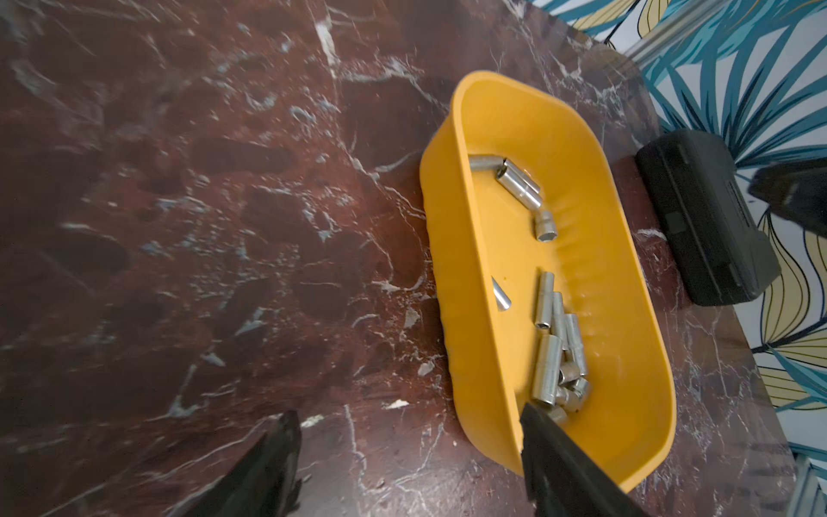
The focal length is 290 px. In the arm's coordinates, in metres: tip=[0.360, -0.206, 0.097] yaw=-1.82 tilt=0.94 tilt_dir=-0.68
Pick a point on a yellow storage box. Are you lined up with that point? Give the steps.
Yellow storage box: pixel (504, 119)
Going straight down, the gripper lands at: (340, 401)
Error right in the picture ≈ 0.103 m
Error up in the picture ≈ 0.193 m
Picture right, in the arm's axes = (cos(yaw), sin(yaw)) = (cos(-1.82), sin(-1.82)) = (-0.247, -0.969)
Picture up, in the arm's axes = (-sin(yaw), cos(yaw)) = (0.969, -0.247)
Move = error right × picture right + error up × picture up = 0.103 × (-0.247, -0.969) + 0.193 × (0.969, -0.247) = (0.162, -0.147) m
Goal = tip + move = (0.360, -0.206) + (0.162, -0.147) = (0.522, -0.353) m
Length of the move = √(0.162² + (-0.147)²) = 0.219 m
Lined up (within 0.02 m)? 0.219 ≥ 0.02, so no
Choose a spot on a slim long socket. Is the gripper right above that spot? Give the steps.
Slim long socket: pixel (547, 277)
Going straight down, the gripper lands at: (340, 401)
Error right in the picture ≈ 0.172 m
Error up in the picture ≈ 0.087 m
Picture right, in the arm's axes = (cos(yaw), sin(yaw)) = (cos(-1.82), sin(-1.82)) = (-0.247, -0.969)
Picture up, in the arm's axes = (-sin(yaw), cos(yaw)) = (0.969, -0.247)
Move = error right × picture right + error up × picture up = 0.172 × (-0.247, -0.969) + 0.087 × (0.969, -0.247) = (0.042, -0.188) m
Goal = tip + move = (0.360, -0.206) + (0.042, -0.188) = (0.402, -0.394) m
Length of the move = √(0.042² + (-0.188)²) = 0.193 m
Lined up (within 0.02 m)? 0.193 ≥ 0.02, so no
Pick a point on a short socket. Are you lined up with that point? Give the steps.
Short socket: pixel (544, 221)
Going straight down, the gripper lands at: (340, 401)
Error right in the picture ≈ 0.173 m
Error up in the picture ≈ 0.136 m
Picture right, in the arm's axes = (cos(yaw), sin(yaw)) = (cos(-1.82), sin(-1.82)) = (-0.247, -0.969)
Picture up, in the arm's axes = (-sin(yaw), cos(yaw)) = (0.969, -0.247)
Move = error right × picture right + error up × picture up = 0.173 × (-0.247, -0.969) + 0.136 × (0.969, -0.247) = (0.089, -0.201) m
Goal = tip + move = (0.360, -0.206) + (0.089, -0.201) = (0.449, -0.407) m
Length of the move = √(0.089² + (-0.201)²) = 0.220 m
Lined up (within 0.02 m)? 0.220 ≥ 0.02, so no
